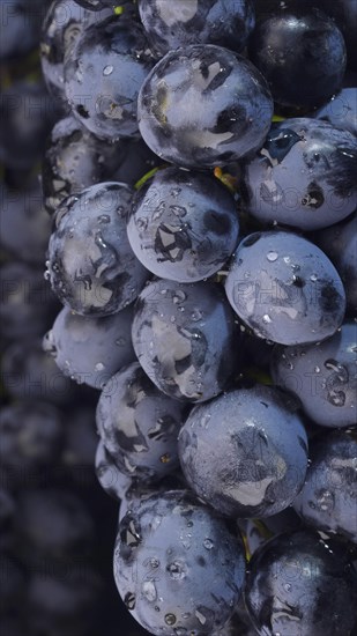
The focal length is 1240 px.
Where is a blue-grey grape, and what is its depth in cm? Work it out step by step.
Position in the image: (95, 252)
Opposite edges: (95, 185), (95, 315)
Apparent size = 315 - 185 = 130 px
Physical size ≈ 1.8 cm
Depth = focal length * physical size / apparent size = 1240 * 1.8 / 130 = 17.2 cm
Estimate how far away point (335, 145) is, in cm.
16.3
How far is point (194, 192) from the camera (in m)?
0.161
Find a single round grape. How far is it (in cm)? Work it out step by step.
Position in the image: (203, 106)
Opposite edges: (138, 110), (272, 103)
Apparent size = sqrt((272 - 138)^2 + (110 - 103)^2) = 134 px
Physical size ≈ 1.7 cm
Depth = focal length * physical size / apparent size = 1240 * 1.7 / 134 = 15.7 cm
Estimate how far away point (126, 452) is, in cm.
17.6
